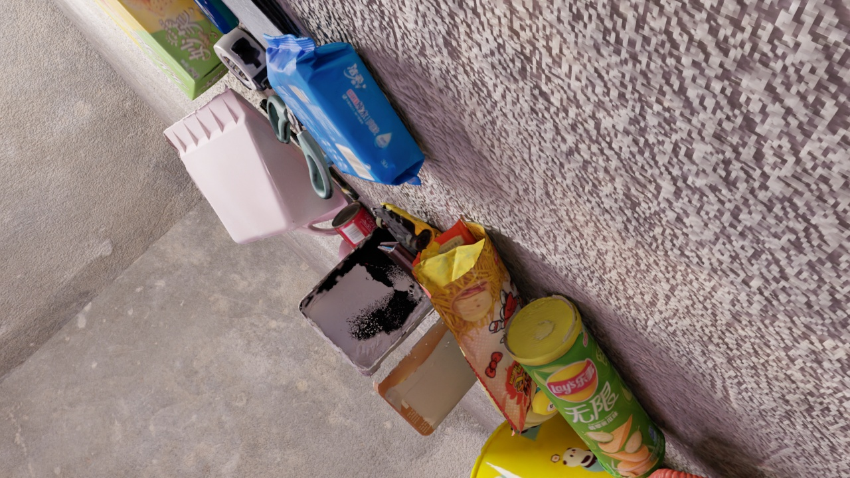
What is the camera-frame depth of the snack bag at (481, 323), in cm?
59.3
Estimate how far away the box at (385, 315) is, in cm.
82.8
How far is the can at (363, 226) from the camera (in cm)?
90.8
